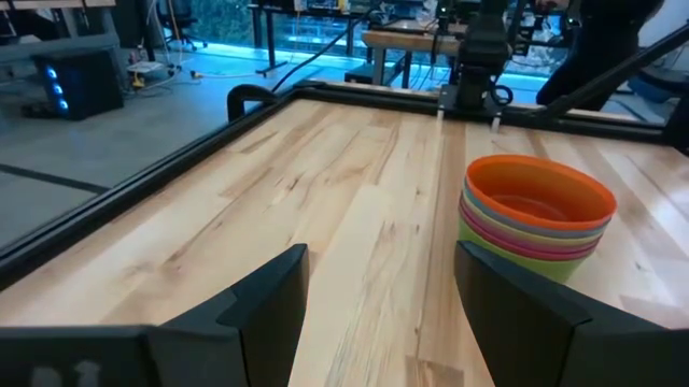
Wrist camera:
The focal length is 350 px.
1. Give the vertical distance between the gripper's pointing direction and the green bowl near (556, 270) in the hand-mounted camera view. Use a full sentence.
Viewed through the wrist-mounted camera, the green bowl near (556, 270) is displaced vertically from the gripper's boresight by 9.6 cm down.
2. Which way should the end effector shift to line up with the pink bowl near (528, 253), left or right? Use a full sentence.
The lateral correction needed for the pink bowl near (528, 253) is to the right.
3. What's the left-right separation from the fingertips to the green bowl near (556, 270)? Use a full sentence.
The left-right offset of the green bowl near (556, 270) with respect to the end effector is 15.9 cm right.
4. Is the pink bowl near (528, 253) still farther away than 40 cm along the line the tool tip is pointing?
nope
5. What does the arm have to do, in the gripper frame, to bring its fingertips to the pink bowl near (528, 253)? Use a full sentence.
Using the gripper's own axes, the move from the fingertips to the pink bowl near (528, 253) is 13.3 cm right, 8.0 cm down and 14.8 cm forward.
